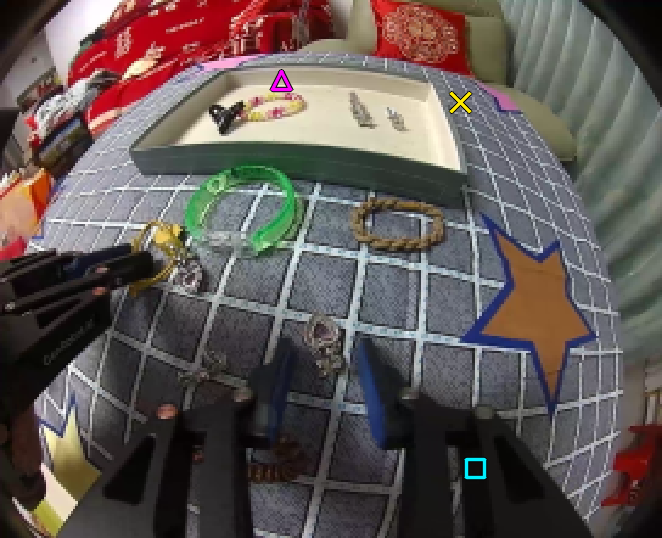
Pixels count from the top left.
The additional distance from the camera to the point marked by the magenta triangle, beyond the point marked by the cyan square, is 22 cm.
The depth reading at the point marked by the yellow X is 27 cm.
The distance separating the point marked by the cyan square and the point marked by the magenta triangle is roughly 41 cm.
